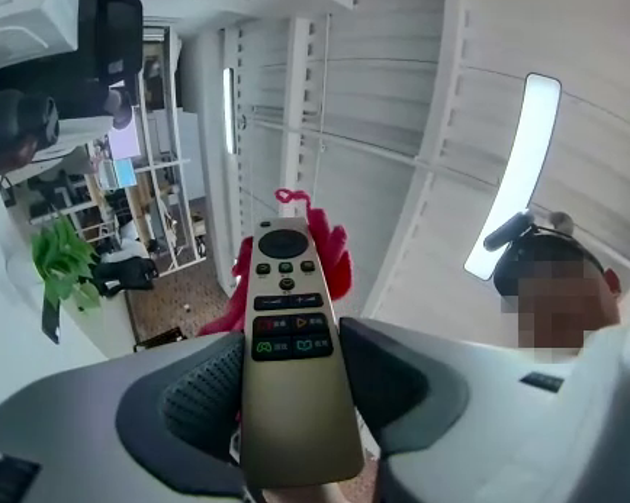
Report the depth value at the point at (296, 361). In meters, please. 0.10 m
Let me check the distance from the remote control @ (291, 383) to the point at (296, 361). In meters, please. 0.01 m
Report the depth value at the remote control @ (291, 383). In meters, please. 0.10 m
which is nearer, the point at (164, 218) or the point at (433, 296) the point at (433, 296)
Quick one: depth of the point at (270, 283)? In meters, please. 0.12 m
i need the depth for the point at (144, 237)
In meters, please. 2.63 m
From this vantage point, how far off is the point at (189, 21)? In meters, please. 1.50 m
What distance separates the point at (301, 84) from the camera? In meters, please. 1.84 m
